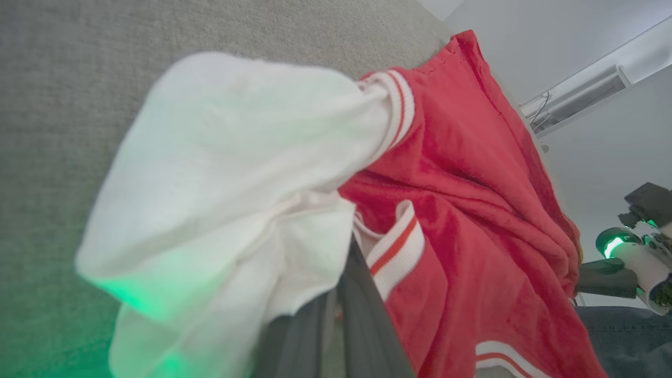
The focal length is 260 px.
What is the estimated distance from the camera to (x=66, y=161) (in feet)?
0.226

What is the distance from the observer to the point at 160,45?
0.096 meters

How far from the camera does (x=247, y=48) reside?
0.121m

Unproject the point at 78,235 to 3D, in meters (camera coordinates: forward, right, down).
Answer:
(0.066, -0.069, 0.009)

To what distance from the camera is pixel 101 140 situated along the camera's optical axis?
75 millimetres

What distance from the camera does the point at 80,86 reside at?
76 millimetres

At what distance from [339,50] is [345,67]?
0.015 m

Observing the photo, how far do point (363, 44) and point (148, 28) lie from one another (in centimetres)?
14.3

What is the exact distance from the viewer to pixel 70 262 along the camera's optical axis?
0.208 feet

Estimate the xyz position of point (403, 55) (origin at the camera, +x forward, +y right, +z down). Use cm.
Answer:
(22.5, 6.0, -12.8)

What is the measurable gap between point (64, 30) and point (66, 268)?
7.7 cm

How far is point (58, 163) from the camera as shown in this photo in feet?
0.222

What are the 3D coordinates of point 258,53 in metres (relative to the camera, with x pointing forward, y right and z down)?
(0.123, -0.037, -0.072)

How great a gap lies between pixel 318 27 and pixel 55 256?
173 millimetres

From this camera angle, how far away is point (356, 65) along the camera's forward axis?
0.568 feet

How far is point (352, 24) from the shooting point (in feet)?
0.636
